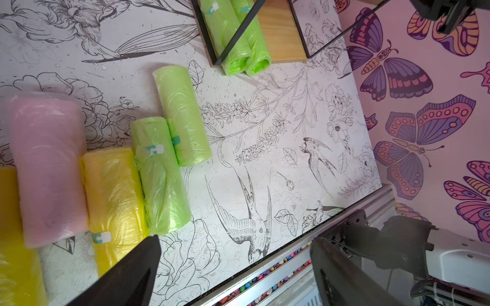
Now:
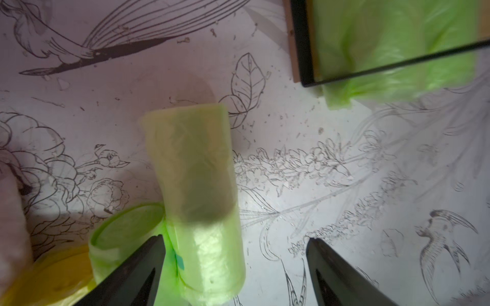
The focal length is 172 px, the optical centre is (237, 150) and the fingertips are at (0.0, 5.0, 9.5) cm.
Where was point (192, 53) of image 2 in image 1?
[167, 58]
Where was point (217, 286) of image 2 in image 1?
[198, 147]
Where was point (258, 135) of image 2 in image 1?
[205, 95]
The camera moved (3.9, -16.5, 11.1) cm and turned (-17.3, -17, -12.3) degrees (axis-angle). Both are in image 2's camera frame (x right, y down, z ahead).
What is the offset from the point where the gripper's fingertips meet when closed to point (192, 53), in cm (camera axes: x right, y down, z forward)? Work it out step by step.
Match in image 1: (167, 58)
Lens distortion: small, but non-square pixels can throw off triangulation
Depth by eye ≈ 12.9 cm
Right of the camera ≈ -3.4 cm
Down from the camera ≈ -6.8 cm
Offset = (right, down, depth) - fingertips = (-3.4, -6.8, 12.9) - (0.0, 5.0, 9.5) = (-3.4, -11.8, 3.4) cm
Would the fingertips close on that exact spot? no
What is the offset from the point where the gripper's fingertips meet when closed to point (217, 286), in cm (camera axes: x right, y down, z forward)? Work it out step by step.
Match in image 1: (198, 147)
Lens distortion: small
With the camera's turn undone = (198, 147) rotated by (17.3, 17, 12.3) degrees = (256, 91)
Shift in y = 91 - 286 = -195 px
Pixels from centre = 91 - 150 = -59 px
Depth = (focal length × move down - pixels from centre × move ahead) / shift = (172 × (-16.5) - (-59) × 11.1) / (-195) = (-2838 - (-654.9)) / (-195) = -2183.1 / (-195) = 11.2 cm
Right of the camera ≈ -1.3 cm
Down from the camera ≈ 8.4 cm
Offset = (right, down, depth) - fingertips = (-1.3, 8.4, 11.2) - (0.0, 5.0, 9.5) = (-1.3, 3.4, 1.7) cm
Would the fingertips close on that exact spot? no
